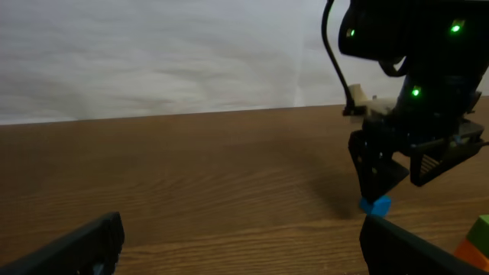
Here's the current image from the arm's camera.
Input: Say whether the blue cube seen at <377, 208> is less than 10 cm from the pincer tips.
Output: nope
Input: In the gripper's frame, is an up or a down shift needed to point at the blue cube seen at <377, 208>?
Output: down
